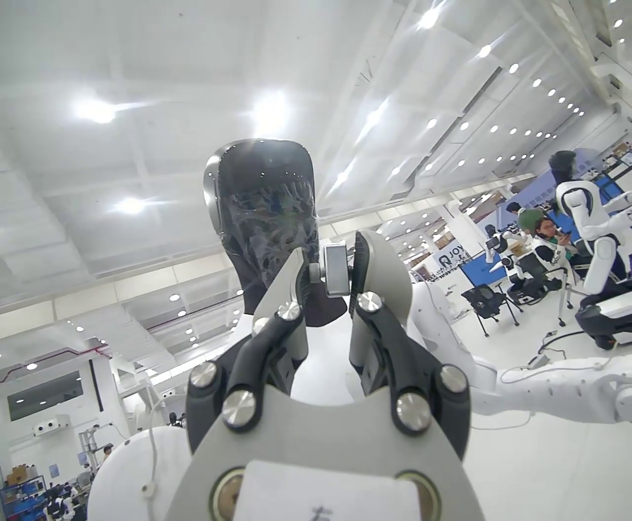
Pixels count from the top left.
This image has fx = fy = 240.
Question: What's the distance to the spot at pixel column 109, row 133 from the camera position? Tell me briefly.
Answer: 2.69 metres.

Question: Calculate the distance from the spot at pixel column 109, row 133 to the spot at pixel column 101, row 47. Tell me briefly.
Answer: Straight line: 0.95 metres.

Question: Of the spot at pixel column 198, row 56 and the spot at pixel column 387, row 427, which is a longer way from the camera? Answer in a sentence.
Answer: I think the spot at pixel column 198, row 56.

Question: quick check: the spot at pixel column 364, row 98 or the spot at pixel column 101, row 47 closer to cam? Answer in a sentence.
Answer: The spot at pixel column 101, row 47 is the nearer one.

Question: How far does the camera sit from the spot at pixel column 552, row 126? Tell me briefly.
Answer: Around 6.52 metres.

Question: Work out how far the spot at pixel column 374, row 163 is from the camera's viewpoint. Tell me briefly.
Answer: 5.25 metres or so.

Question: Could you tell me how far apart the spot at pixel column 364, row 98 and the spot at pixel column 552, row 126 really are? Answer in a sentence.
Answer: The distance is about 6.44 metres.

